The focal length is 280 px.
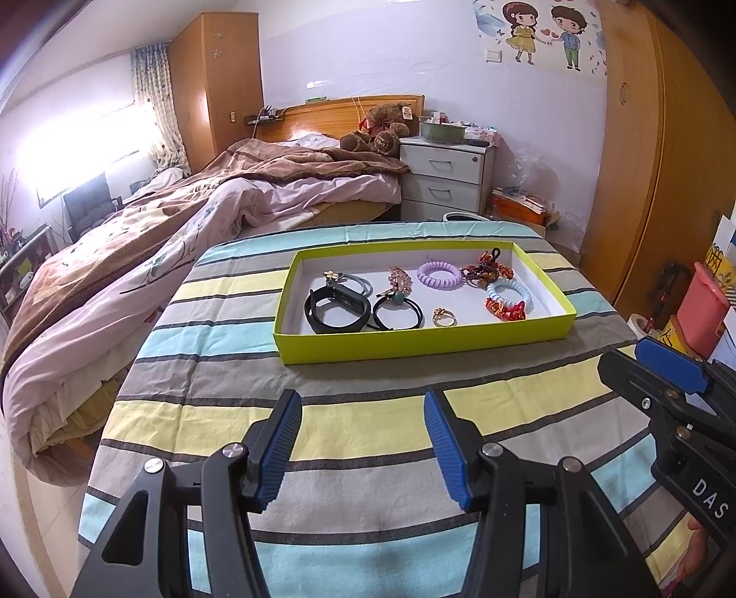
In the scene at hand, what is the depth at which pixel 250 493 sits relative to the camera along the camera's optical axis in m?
0.062

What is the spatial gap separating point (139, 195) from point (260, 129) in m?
1.169

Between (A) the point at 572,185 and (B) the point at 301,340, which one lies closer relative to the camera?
(B) the point at 301,340

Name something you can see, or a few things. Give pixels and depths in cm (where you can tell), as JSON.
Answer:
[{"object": "gold ring", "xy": [444, 316]}, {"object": "table", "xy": [368, 414], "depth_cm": 19.7}, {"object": "black hair tie", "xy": [398, 311]}, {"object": "tray", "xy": [423, 341], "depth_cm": 22.1}, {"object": "purple coil", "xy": [439, 275], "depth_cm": 32.6}, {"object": "blue coil", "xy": [508, 292], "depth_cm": 29.6}]

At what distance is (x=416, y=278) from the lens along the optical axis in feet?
1.051

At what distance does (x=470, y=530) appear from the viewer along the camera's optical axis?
126 mm

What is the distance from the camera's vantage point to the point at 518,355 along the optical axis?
0.748 ft

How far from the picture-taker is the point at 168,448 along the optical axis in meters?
0.165

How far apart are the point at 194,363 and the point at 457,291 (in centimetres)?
28.2

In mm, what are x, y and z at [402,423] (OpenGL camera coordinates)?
(26, -72, -189)

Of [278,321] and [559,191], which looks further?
[559,191]

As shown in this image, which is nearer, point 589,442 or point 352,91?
point 589,442

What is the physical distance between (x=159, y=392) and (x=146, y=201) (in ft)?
6.145

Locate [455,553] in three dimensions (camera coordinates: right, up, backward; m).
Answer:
(0.052, -0.133, -0.116)

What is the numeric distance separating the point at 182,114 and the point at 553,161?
2.912 m

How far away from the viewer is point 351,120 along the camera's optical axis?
4.956 feet

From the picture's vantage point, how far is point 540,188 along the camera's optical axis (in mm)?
1233

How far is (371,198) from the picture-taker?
107.2 cm
